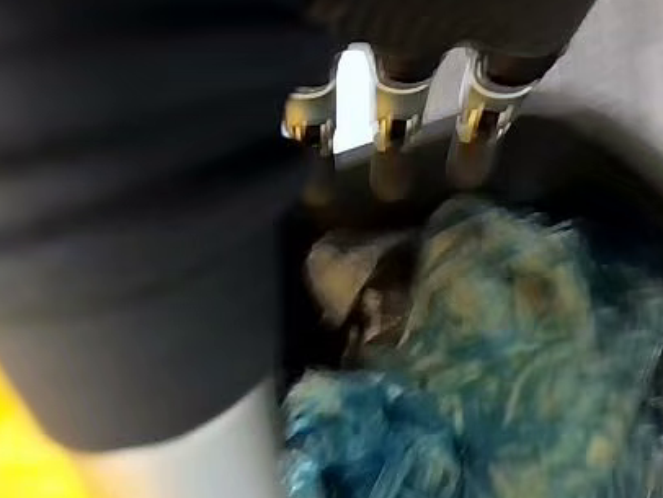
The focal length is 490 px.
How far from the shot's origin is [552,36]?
0.256ft

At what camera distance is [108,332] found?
0.058 m

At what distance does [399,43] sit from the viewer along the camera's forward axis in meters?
0.075

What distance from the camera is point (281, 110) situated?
0.197 ft

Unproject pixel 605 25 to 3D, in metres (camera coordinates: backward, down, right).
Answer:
(-0.532, -0.256, 0.313)

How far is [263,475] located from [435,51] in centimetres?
7.3

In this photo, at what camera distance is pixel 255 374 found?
0.226ft

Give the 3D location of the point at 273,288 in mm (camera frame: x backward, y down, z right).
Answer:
(-69, 5, -8)

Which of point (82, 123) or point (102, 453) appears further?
point (102, 453)

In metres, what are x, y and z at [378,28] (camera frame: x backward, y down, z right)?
(-0.071, -0.033, 0.007)

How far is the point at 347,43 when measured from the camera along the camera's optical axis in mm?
75

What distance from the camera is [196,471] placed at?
0.070 m

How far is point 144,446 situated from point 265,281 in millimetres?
26

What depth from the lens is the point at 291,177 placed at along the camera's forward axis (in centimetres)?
6.2

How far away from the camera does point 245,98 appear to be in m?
0.054

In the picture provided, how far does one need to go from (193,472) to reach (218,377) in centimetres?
1.5

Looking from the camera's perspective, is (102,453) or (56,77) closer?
(56,77)

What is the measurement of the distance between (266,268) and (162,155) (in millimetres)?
22

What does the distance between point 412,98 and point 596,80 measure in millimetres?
510

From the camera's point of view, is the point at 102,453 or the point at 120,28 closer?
the point at 120,28
